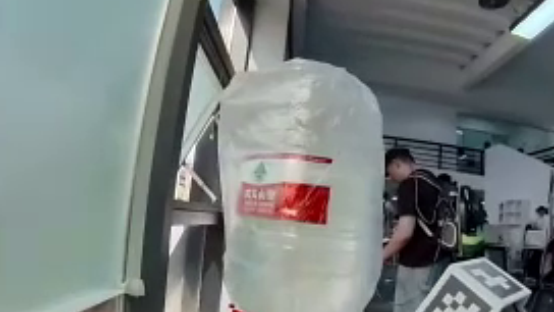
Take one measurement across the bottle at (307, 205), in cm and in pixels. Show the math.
Physical size ≈ 25.4 cm
Edge pixels: (225, 205), (379, 205)
Size in the image = 379 - 225 = 154 px
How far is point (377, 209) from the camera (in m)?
0.495
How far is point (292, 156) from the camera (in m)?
0.453
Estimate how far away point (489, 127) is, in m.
3.910
